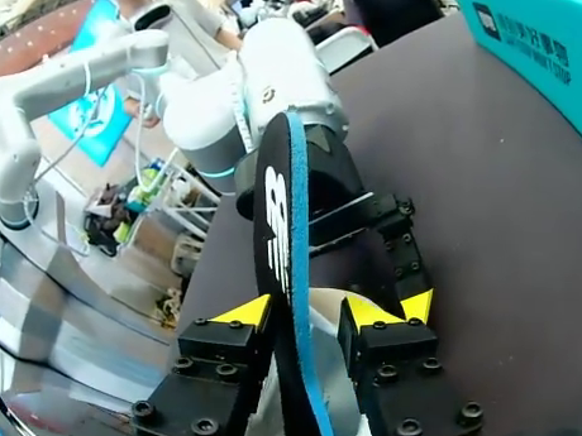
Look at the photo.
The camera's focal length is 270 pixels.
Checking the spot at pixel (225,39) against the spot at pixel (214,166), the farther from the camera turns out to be the spot at pixel (225,39).
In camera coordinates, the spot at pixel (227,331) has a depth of 0.082 m.
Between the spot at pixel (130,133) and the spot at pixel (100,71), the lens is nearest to the spot at pixel (100,71).
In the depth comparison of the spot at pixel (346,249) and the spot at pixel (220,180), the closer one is the spot at pixel (346,249).
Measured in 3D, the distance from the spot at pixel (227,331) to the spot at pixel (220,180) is 0.290 m.
